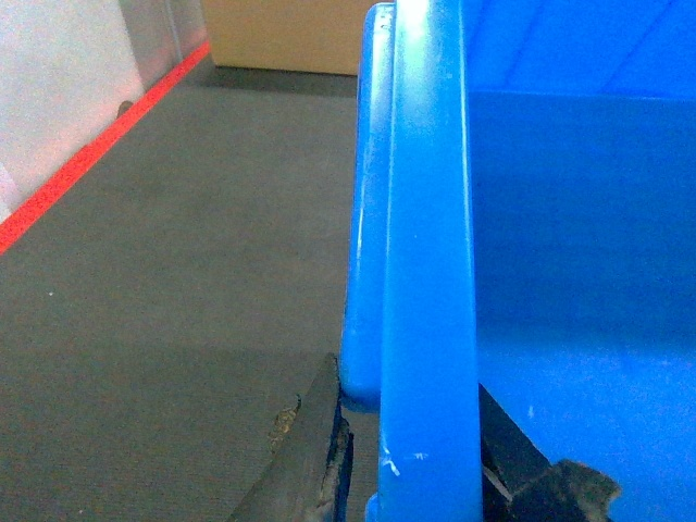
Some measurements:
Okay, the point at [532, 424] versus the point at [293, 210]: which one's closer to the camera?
point at [532, 424]
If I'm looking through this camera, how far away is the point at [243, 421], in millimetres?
371
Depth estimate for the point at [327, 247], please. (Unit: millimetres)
549
